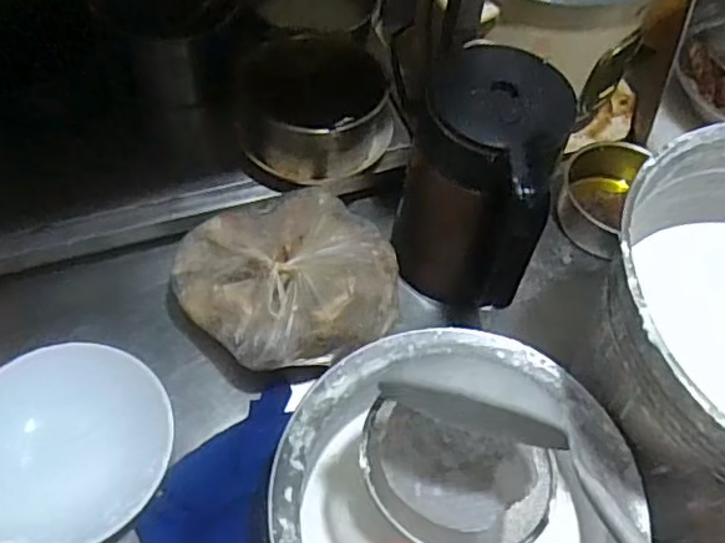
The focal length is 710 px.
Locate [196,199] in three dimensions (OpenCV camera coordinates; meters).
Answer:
(-0.181, -0.078, 0.774)

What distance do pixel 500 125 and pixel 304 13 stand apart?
0.409m

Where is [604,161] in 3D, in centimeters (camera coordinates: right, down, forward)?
(29.5, -13.4, 86.7)

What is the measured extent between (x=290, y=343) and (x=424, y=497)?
0.669 feet

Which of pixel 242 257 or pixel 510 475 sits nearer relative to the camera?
pixel 510 475

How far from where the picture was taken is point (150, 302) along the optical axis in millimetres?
747

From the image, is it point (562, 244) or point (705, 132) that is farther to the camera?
point (562, 244)

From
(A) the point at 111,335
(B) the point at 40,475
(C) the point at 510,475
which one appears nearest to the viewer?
(C) the point at 510,475

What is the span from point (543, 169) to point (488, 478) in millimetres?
271

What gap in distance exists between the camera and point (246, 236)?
681 millimetres

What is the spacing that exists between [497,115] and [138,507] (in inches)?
17.66

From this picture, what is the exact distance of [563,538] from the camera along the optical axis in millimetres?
588

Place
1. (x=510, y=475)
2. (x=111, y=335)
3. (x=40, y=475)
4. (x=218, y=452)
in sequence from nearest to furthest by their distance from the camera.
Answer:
(x=510, y=475)
(x=40, y=475)
(x=218, y=452)
(x=111, y=335)

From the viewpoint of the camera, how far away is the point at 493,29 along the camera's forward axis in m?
0.766

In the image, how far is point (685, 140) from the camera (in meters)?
0.552

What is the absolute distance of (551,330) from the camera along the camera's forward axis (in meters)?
0.806

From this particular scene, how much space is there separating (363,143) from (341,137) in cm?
2.9

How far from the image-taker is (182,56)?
2.772ft

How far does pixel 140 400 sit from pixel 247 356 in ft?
0.331

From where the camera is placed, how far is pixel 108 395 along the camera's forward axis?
0.631m

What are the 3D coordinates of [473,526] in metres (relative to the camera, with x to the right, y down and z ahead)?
(0.076, 0.173, 0.482)

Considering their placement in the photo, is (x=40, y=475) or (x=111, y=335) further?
(x=111, y=335)

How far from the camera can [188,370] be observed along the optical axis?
0.712 meters
